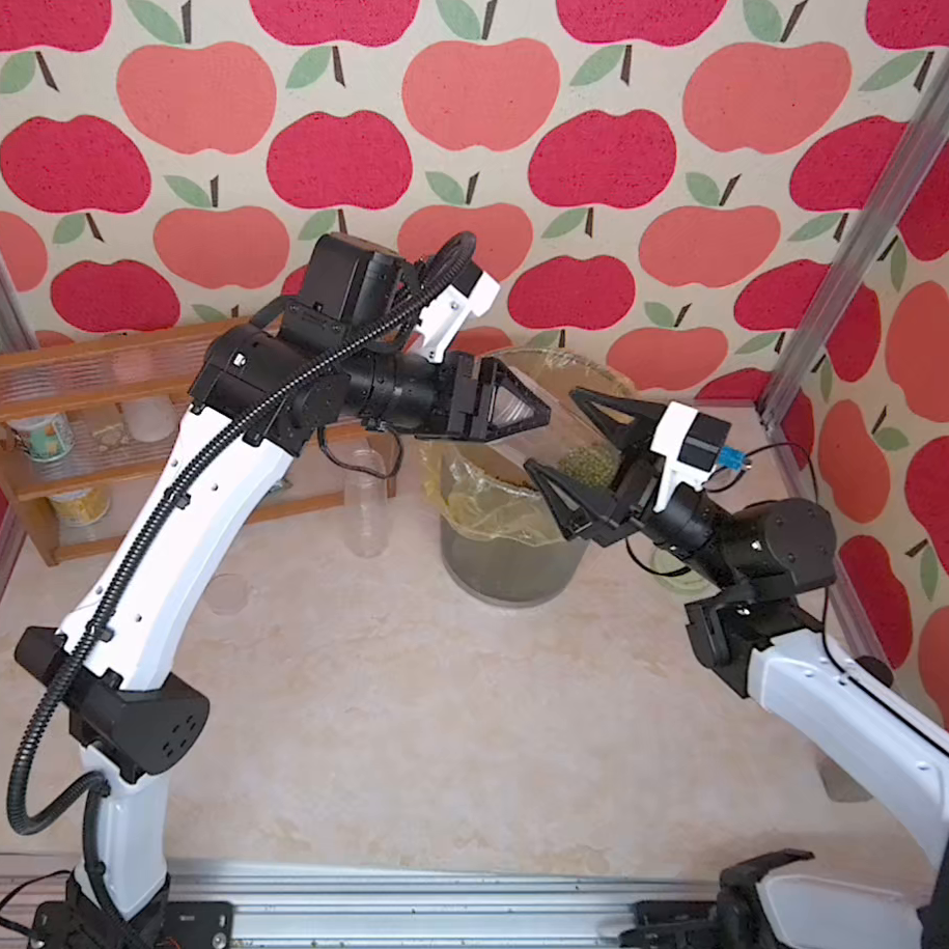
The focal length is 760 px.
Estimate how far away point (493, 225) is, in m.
1.042
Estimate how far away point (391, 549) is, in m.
1.059
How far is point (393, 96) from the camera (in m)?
0.916
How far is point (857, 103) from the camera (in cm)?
90.7
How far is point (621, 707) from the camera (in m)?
0.910
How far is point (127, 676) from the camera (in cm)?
46.1
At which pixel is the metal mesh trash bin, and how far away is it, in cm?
(493, 570), 100.0 cm
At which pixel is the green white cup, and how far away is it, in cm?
(50, 438), 92.9 cm
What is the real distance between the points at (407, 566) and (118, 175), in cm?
63.9
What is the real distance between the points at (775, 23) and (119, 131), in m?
0.769
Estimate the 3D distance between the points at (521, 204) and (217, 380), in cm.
69.1
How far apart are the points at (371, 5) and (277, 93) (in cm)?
14.5
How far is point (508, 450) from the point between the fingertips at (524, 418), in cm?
3.1
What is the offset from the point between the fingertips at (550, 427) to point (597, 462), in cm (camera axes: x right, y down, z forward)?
4.7, 2.9, 2.0
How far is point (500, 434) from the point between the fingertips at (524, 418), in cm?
7.3
